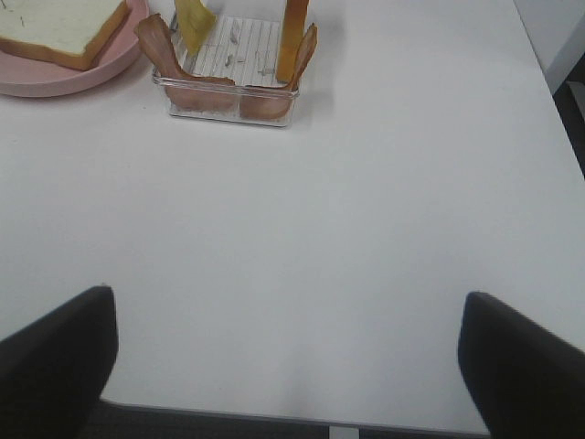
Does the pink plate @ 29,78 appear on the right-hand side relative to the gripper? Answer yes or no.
No
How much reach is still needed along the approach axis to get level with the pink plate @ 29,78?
~0.365m
